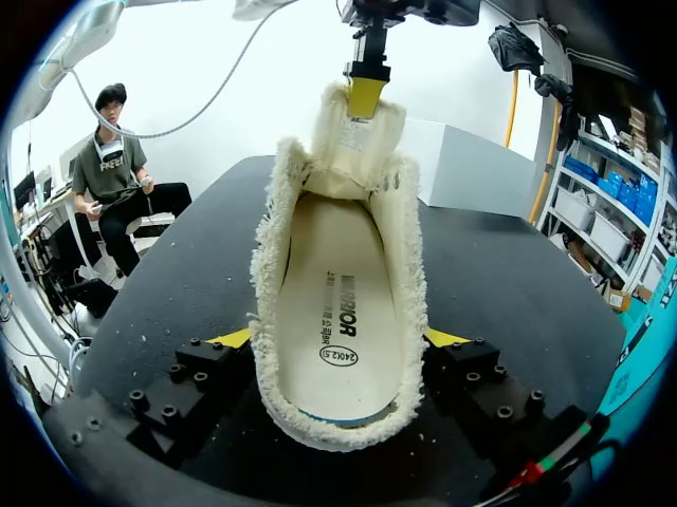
Question: How far does the spot at (438, 199) lie from the point of view of this shot?
Answer: About 34.1 centimeters.

Question: How far from the camera would you say the spot at (430, 100) is?
Answer: About 114.8 centimeters.

Question: Is the spot at (277, 394) farther from the camera than the spot at (440, 86), or is it the other way around?
Answer: The spot at (440, 86).

